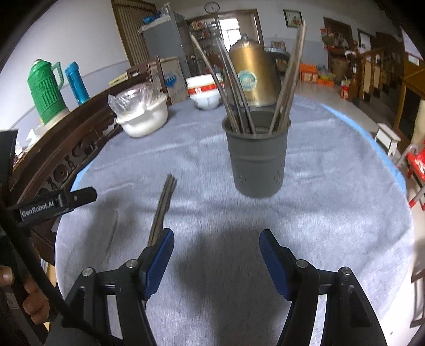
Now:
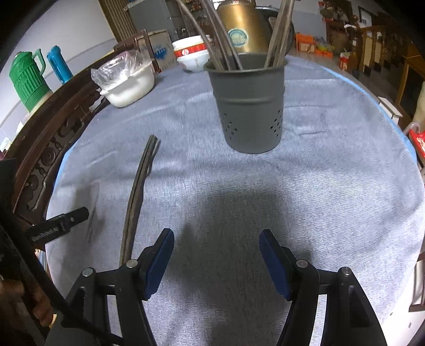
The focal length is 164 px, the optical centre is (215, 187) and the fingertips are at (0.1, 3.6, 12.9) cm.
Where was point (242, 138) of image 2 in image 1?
[250, 186]
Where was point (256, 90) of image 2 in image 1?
[264, 151]
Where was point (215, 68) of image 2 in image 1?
[232, 129]
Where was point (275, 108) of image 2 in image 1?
[278, 164]
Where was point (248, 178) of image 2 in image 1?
[253, 220]
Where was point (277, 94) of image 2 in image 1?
[281, 153]
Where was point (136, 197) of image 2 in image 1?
[157, 230]
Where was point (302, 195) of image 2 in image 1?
[297, 233]
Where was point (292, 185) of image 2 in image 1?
[289, 225]
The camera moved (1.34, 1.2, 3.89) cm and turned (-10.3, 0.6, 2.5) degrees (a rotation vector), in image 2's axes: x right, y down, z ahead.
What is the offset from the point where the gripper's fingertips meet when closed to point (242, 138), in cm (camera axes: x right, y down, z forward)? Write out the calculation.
In image 1: (250, 186)
Lens distortion: too large to triangulate
Depth ~ 16.9 cm
Right of the camera ~ 3.0 cm
Down from the camera ~ -5.4 cm
From the fingertips = (right, down, depth) - fingertips = (3.0, -5.4, 16.9) - (0.1, 3.6, 12.9) = (2.9, -9.0, 4.0) cm
Between the fingers? no
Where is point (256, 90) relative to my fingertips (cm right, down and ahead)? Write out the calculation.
In image 1: (264, 151)
Lens distortion: too large to triangulate
Depth ~ 11.7 cm
Right of the camera ~ 3.5 cm
Down from the camera ~ -8.1 cm
From the fingertips = (right, down, depth) - fingertips = (3.5, -8.1, 11.7) - (0.1, 3.6, 12.9) = (3.4, -11.7, -1.2) cm
Between the fingers? no
